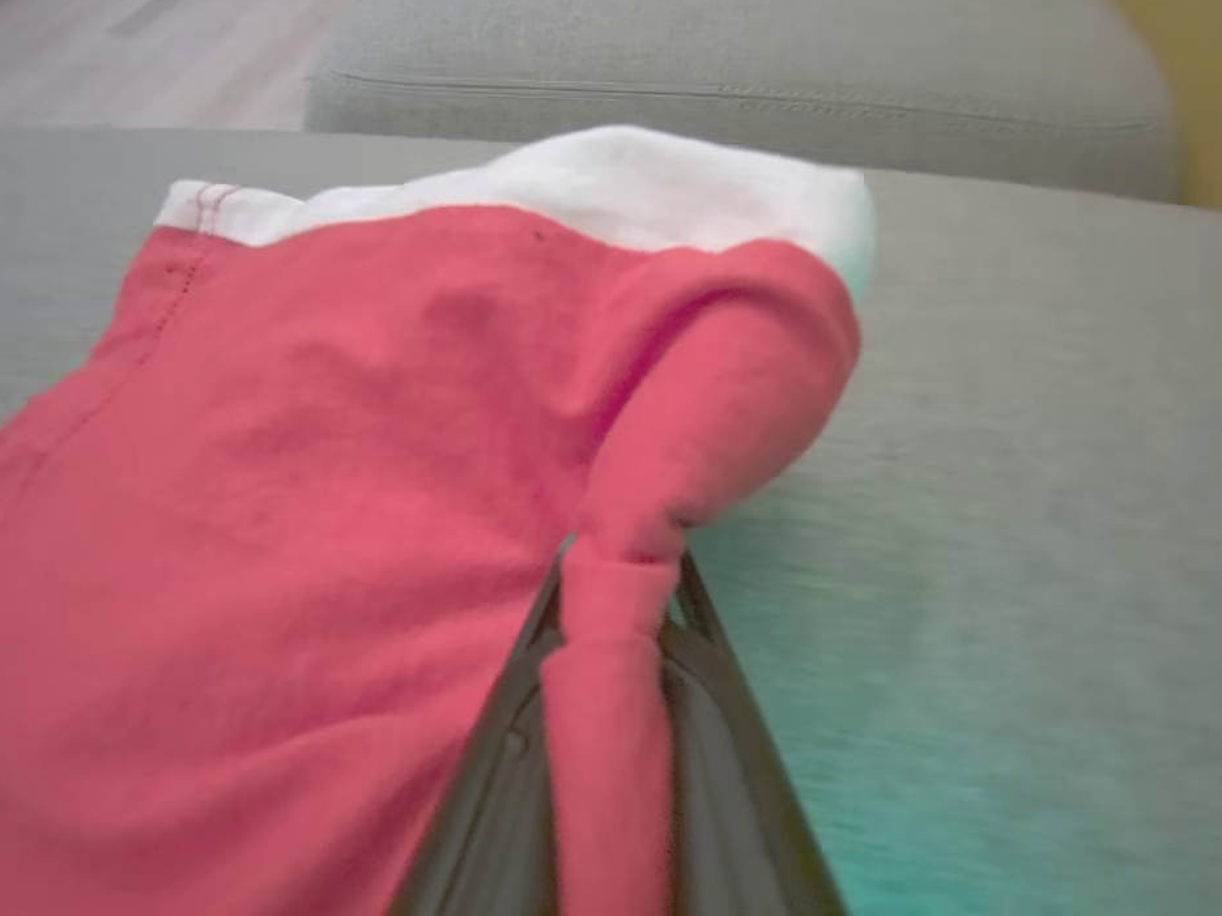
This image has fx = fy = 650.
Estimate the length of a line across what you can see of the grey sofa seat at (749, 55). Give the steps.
Real size ≈ 52.4 cm
Edge pixels: (338, 22), (1165, 90)
Apparent size = √((1165 − 338)² + (90 − 22)²) = 830 px
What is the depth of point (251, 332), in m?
0.125
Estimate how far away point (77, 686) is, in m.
0.093
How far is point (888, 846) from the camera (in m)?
0.105
